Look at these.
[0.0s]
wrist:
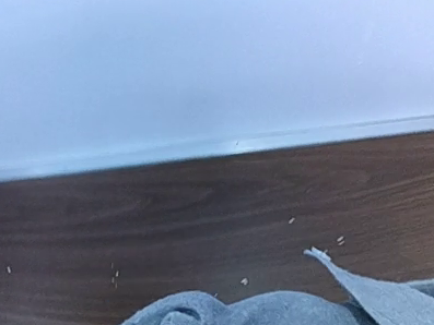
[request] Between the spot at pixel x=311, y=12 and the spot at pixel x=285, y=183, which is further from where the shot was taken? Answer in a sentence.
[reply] Out of the spot at pixel x=285, y=183 and the spot at pixel x=311, y=12, the one further from the camera is the spot at pixel x=285, y=183.
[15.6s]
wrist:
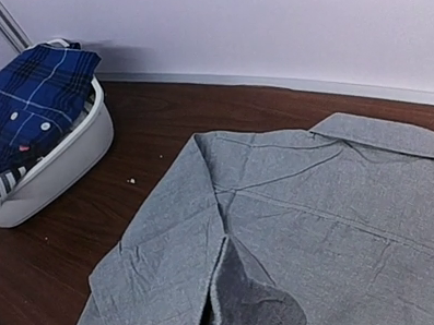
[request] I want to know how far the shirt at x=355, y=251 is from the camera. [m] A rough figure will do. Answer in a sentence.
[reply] The shirt at x=355, y=251 has a depth from the camera of 0.31 m.
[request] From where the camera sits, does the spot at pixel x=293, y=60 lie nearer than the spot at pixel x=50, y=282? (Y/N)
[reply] N.
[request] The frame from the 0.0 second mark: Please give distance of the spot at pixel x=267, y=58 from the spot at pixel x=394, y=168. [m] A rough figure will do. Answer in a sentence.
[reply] The spot at pixel x=394, y=168 lies at a distance from the spot at pixel x=267, y=58 of about 0.21 m.
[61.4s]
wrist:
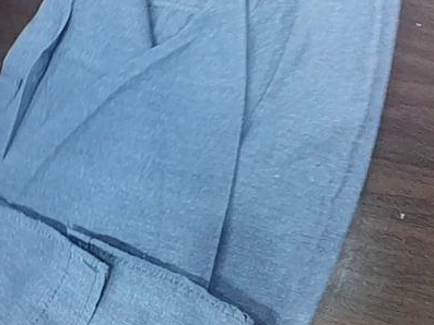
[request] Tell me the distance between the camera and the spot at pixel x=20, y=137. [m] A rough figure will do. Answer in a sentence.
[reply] The estimated depth of the spot at pixel x=20, y=137 from the camera is 0.21 m.
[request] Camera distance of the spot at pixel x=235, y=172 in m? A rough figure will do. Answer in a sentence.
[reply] The spot at pixel x=235, y=172 appears at a camera distance of 0.18 m.
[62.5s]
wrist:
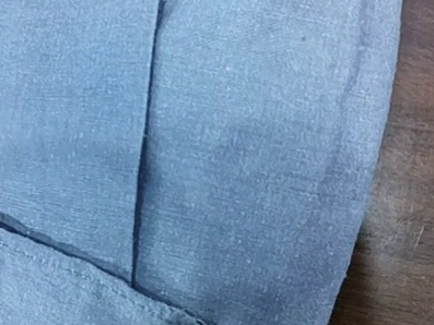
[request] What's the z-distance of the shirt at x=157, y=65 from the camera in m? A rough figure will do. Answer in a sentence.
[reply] The image puts the shirt at x=157, y=65 at a depth of 0.10 m.
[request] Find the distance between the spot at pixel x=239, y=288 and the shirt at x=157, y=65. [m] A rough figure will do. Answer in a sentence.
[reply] The real-world distance between the spot at pixel x=239, y=288 and the shirt at x=157, y=65 is approximately 0.06 m.
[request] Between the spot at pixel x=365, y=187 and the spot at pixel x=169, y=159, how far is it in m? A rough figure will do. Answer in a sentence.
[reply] The direct distance between the spot at pixel x=169, y=159 and the spot at pixel x=365, y=187 works out to 0.05 m.
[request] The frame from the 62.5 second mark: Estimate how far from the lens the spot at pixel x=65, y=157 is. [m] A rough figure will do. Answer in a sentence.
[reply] Along the camera's viewing axis, the spot at pixel x=65, y=157 is 0.10 m out.
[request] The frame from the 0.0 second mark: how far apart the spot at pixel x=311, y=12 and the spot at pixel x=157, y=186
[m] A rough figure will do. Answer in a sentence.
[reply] The actual distance between the spot at pixel x=311, y=12 and the spot at pixel x=157, y=186 is close to 0.26 m.
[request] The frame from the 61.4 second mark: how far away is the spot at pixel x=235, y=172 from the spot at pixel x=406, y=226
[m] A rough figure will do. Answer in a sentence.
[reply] Going straight from the spot at pixel x=406, y=226 to the spot at pixel x=235, y=172 covers 0.09 m.
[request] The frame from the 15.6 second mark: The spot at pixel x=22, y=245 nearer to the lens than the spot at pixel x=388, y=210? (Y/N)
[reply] N.
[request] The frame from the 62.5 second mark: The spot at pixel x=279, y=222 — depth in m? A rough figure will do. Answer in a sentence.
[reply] The estimated depth of the spot at pixel x=279, y=222 from the camera is 0.09 m.
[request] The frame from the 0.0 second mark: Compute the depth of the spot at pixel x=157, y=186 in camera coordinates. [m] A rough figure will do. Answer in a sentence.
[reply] In camera coordinates, the spot at pixel x=157, y=186 has a depth of 0.44 m.
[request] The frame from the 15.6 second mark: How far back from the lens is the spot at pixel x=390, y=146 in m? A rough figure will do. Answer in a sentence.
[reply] Along the camera's viewing axis, the spot at pixel x=390, y=146 is 0.36 m out.
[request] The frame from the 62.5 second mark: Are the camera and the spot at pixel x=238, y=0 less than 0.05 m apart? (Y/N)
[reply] N.
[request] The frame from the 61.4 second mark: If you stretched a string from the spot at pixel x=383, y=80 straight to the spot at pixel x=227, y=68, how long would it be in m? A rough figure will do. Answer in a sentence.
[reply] As the crow flies, the spot at pixel x=383, y=80 to the spot at pixel x=227, y=68 is 0.09 m.
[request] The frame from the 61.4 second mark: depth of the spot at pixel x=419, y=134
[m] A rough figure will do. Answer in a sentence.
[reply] The spot at pixel x=419, y=134 is at a depth of 0.18 m.
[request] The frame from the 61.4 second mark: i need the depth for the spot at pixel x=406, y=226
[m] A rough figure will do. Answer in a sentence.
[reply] By my estimate, the spot at pixel x=406, y=226 is 0.17 m from the camera.
